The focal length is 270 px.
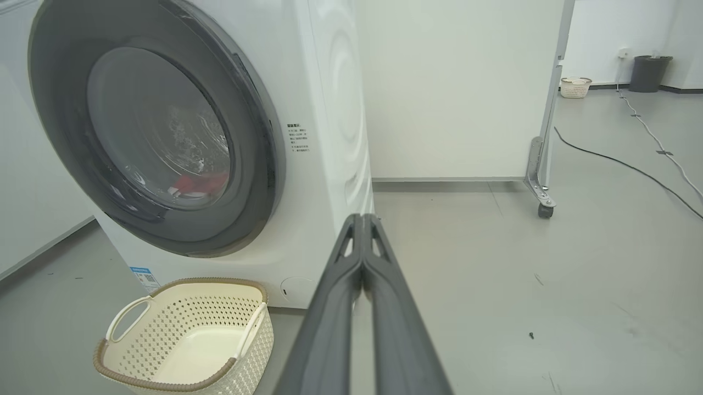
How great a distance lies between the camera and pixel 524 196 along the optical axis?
0.924m

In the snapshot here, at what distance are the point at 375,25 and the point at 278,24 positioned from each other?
21.92 inches

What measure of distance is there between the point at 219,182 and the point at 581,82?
2.664 m

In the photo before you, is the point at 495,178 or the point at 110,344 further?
the point at 495,178

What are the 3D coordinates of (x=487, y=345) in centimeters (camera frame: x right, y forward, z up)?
(25.7, 49.5, -23.9)

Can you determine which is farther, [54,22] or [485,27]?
[485,27]

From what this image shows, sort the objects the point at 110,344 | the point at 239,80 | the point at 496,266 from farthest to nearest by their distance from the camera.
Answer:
the point at 496,266 > the point at 110,344 > the point at 239,80

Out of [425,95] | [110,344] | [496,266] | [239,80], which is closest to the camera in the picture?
[239,80]

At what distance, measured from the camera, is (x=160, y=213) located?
520 millimetres

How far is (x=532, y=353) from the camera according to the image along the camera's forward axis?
1.535 ft

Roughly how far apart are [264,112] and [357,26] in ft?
1.958

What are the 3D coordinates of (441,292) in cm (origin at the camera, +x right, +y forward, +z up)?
(21.2, 62.3, -17.3)

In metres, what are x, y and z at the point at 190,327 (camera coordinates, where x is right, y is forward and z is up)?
(-0.361, 0.604, -0.249)

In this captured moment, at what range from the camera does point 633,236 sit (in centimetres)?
67.0

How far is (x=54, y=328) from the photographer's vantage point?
69.0 cm

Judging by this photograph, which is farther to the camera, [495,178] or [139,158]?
[495,178]

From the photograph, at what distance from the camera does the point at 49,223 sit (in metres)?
0.963

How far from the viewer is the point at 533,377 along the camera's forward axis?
43.2cm

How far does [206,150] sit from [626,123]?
197.3cm

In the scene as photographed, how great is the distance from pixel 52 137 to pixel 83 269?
69.9 centimetres

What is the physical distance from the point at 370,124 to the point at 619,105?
1907 millimetres

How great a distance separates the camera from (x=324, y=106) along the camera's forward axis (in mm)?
409

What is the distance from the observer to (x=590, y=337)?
0.472 meters
